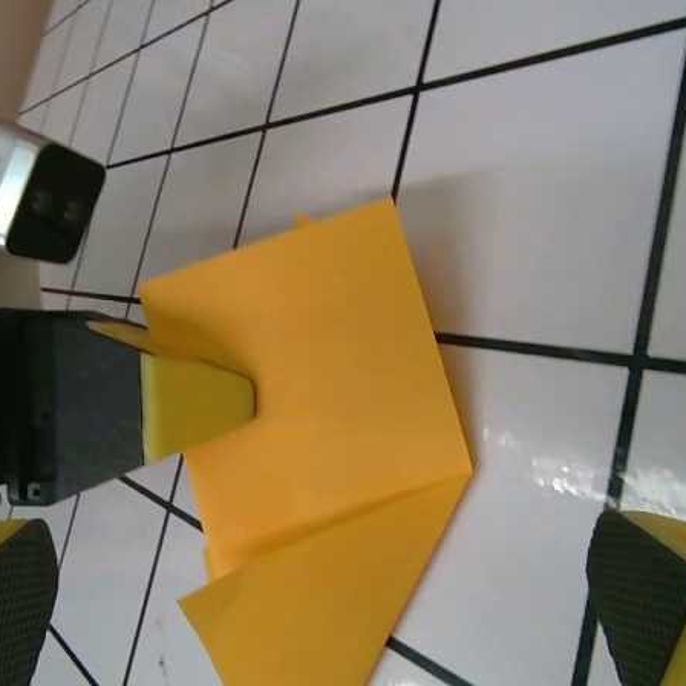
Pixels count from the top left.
the paper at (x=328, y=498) distance from fingertips: 105 mm
